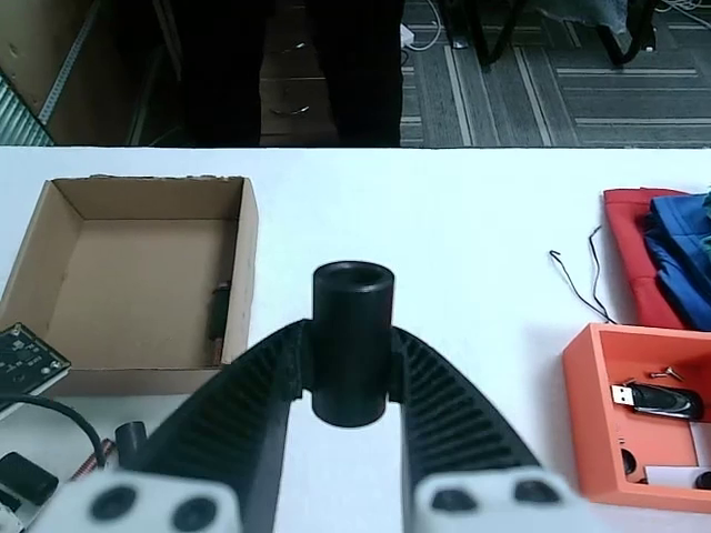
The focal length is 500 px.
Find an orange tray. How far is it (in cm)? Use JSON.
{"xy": [636, 433], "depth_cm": 32.7}
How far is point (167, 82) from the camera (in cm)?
146.6
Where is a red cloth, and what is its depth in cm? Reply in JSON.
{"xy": [631, 244], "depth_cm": 39.1}
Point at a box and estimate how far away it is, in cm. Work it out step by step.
Pixel: (144, 189)
Edge pixels: (128, 178), (128, 393)
Size in the image = 393 - 178 = 215 px
Real size ~ 15.7 cm
Depth = focal length * real size / size in the image = 500 * 15.7 / 215 = 36.5 cm
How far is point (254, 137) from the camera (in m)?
1.04
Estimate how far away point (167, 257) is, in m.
0.39
